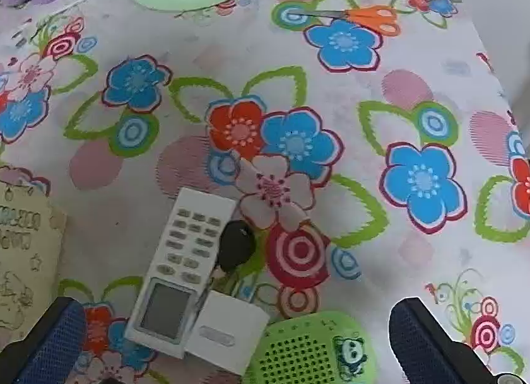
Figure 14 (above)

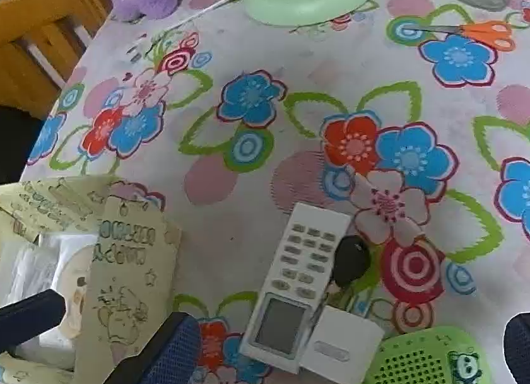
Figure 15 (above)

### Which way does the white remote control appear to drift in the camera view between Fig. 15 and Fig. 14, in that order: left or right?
left

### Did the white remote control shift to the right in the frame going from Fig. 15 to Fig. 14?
no

